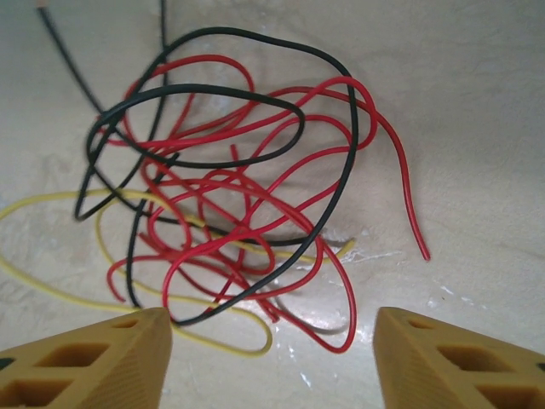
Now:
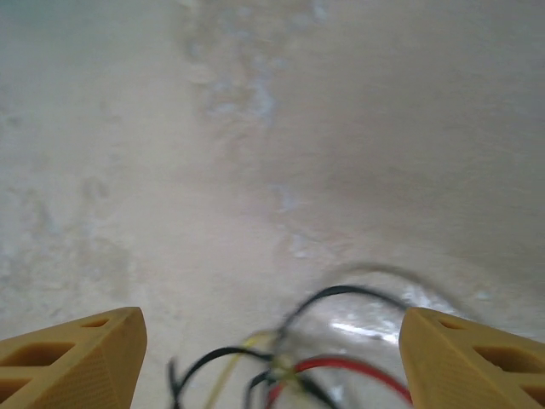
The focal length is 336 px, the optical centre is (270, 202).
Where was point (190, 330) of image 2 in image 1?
[152, 283]
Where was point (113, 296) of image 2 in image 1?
[73, 263]
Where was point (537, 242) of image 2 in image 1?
[393, 198]
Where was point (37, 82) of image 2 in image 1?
out of view
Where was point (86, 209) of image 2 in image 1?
[44, 184]
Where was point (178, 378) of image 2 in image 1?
hidden
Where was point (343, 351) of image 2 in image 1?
[277, 281]
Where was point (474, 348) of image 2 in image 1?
on the gripper
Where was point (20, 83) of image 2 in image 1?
out of view
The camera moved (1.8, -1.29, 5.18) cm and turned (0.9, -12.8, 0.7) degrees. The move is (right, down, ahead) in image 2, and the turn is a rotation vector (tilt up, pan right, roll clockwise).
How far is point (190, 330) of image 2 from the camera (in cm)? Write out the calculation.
Same point in image 1: (152, 283)
Lens distortion: small
With the camera's turn undone = (152, 283) rotated by (-0.9, 12.8, -0.7) degrees = (232, 285)
Shift in y = 285 - 330 = -45 px
Pixels from centre = 285 - 202 = 83 px
Depth = (focal length * move down - pixels from centre * move ahead) / shift = (336 * (-1.29) - 83 * 5.18) / (-45) = (-433.44 - 429.94) / (-45) = -863.38 / (-45) = 19.2 cm
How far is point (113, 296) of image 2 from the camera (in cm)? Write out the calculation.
Same point in image 1: (73, 263)
Lens distortion: small
With the camera's turn undone = (73, 263) rotated by (-0.9, 12.8, -0.7) degrees = (164, 264)
Shift in x = 164 - 113 = 51 px
Pixels from centre = 164 - 270 = -106 px
Depth = (focal length * move right - pixels from centre * move ahead) / shift = (336 * 1.8 - (-106) * 5.18) / 51 = (604.8 - (-549.08)) / 51 = 1153.88 / 51 = 22.6 cm
